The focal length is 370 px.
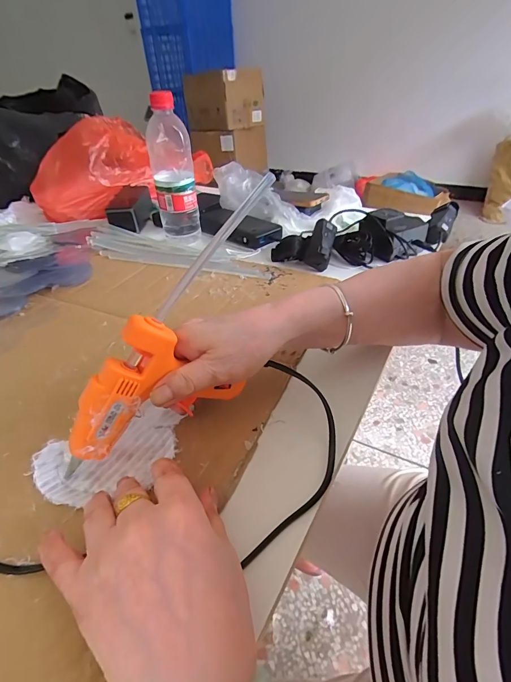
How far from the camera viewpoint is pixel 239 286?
1.637 feet

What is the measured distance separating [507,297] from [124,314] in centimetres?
40.4

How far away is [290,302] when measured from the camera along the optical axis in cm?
30.1

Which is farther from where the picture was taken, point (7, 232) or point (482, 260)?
point (7, 232)

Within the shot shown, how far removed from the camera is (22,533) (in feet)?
0.808

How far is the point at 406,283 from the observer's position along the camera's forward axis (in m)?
0.336

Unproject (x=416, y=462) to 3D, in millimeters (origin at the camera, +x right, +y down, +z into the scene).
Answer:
(514, 386, 1165)

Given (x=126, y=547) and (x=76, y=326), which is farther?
(x=76, y=326)

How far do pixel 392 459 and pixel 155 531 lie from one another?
3.778ft

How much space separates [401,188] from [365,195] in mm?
245

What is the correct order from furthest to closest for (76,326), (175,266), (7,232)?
(7,232) → (175,266) → (76,326)

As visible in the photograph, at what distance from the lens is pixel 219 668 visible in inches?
6.13

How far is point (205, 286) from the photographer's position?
505 millimetres

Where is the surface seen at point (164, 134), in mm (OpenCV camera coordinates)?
(-133, -300, 531)

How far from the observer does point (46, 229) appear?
27.36 inches

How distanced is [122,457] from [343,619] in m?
0.853

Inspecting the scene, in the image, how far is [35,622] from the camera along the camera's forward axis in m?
0.208

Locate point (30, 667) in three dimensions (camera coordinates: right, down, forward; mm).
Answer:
(-118, 172, 192)

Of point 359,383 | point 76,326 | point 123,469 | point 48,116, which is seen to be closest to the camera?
point 123,469

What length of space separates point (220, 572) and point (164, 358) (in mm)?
140

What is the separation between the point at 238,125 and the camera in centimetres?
245.0

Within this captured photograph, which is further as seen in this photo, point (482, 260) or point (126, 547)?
point (482, 260)

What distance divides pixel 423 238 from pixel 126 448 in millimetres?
512
